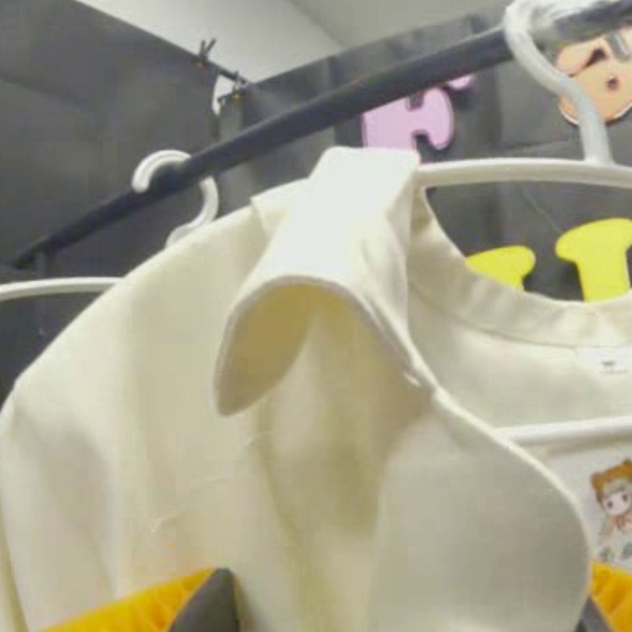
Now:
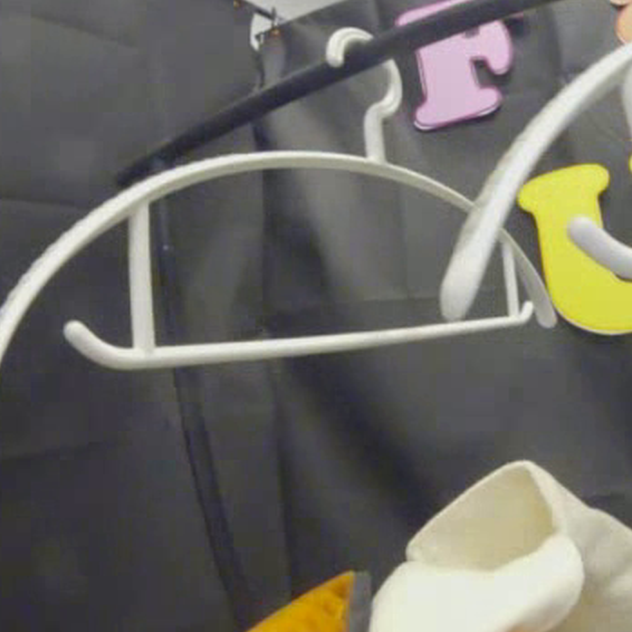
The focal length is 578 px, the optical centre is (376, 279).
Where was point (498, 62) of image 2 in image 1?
[439, 136]
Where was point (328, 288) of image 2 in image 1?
hidden
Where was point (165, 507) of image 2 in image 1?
hidden
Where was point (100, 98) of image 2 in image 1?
[50, 160]
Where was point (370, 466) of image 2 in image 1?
hidden
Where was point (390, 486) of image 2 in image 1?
hidden
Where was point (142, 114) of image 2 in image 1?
[90, 177]
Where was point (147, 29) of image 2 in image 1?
[105, 91]
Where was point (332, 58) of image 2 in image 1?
[146, 176]
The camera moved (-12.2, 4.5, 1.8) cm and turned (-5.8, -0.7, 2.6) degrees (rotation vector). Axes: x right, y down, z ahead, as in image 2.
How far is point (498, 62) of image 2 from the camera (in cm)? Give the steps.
In image 1: (439, 136)
Lens distortion: too large to triangulate
Depth by eye ≈ 101.4 cm
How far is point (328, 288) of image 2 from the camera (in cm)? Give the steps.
In image 1: hidden, so can't triangulate
Depth by eye ≈ 106.1 cm
